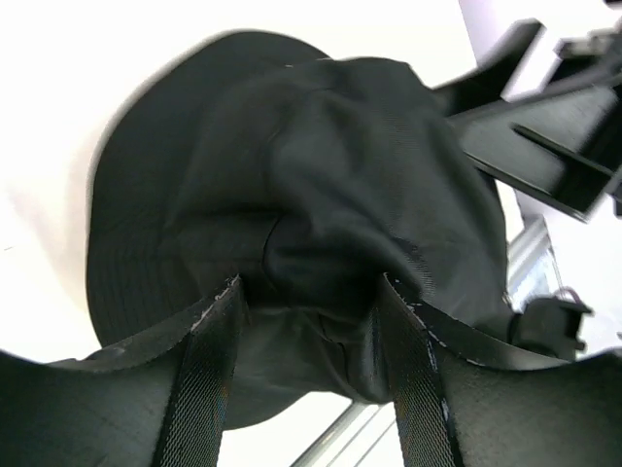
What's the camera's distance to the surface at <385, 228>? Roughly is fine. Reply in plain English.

Estimated at 0.14 m.

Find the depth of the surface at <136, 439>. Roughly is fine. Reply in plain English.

It's roughly 0.06 m from the lens.

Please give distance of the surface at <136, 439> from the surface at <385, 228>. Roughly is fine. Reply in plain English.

The distance is about 0.10 m.

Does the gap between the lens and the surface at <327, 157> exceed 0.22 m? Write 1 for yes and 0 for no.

0

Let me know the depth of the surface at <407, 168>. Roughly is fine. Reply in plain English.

Estimated at 0.15 m.

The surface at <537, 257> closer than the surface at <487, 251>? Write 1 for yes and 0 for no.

0

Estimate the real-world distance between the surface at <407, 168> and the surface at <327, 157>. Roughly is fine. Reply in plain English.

Roughly 0.03 m.

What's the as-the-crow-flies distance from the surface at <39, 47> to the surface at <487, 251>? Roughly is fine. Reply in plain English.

About 0.33 m.

